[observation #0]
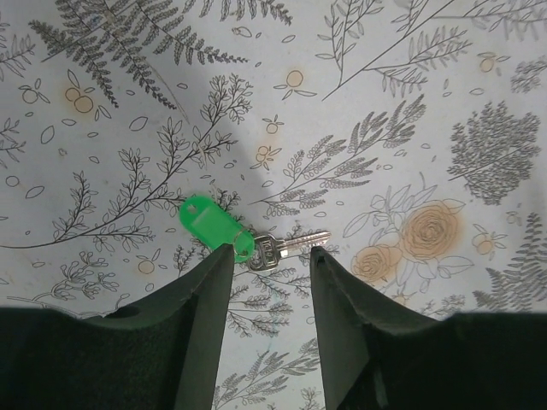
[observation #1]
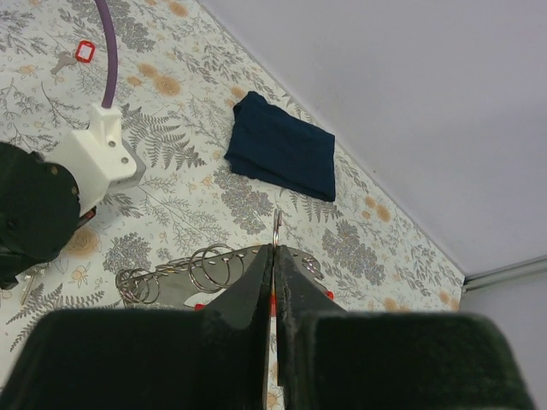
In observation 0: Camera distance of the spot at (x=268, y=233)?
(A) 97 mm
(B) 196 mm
B
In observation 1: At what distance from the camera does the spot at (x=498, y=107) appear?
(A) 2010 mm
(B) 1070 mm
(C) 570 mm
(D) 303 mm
C
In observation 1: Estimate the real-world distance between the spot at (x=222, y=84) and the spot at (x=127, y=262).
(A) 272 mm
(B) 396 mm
B
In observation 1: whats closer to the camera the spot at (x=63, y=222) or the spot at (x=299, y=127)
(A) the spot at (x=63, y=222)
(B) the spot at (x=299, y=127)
A
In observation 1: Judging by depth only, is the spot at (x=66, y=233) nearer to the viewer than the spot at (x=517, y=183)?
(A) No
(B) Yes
B
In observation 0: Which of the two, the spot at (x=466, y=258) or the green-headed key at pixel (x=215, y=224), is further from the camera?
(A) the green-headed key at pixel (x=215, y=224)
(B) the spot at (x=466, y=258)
B
